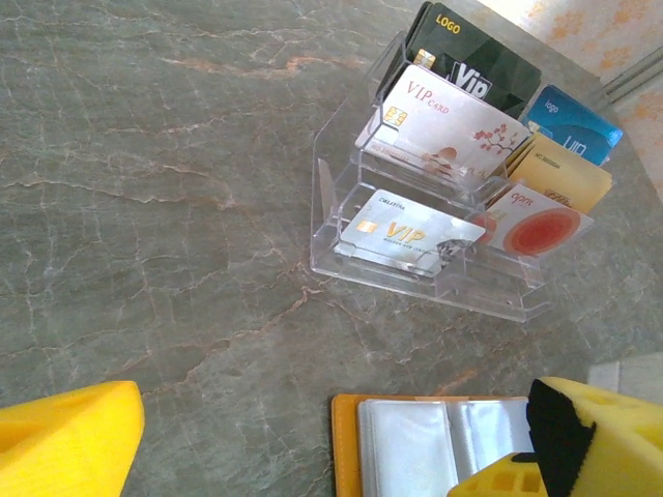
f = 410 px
Operator: depth of pixel (263, 188)
A. 157 millimetres
B. 250 millimetres
Robot: B.
Operator: For pixel (243, 422) and pixel (490, 227), whose distance to the camera is larger?
A. pixel (243, 422)
B. pixel (490, 227)
Robot: B.
Operator: Tell me by how much pixel (367, 331) is farther from the camera than pixel (241, 349).
A. 102 millimetres
B. 43 millimetres
C. 67 millimetres
Robot: B.
Operator: Camera-to-pixel (46, 52) range?
A. 989 millimetres
B. 459 millimetres
C. 213 millimetres
Robot: C.
Operator: Is pixel (330, 335) at less than 300 millimetres from the camera?
A. Yes
B. No
Robot: A.
Operator: distance pixel (330, 335) and pixel (263, 188)
A. 430 millimetres
B. 97 millimetres
C. 204 millimetres
D. 46 millimetres
Robot: B.
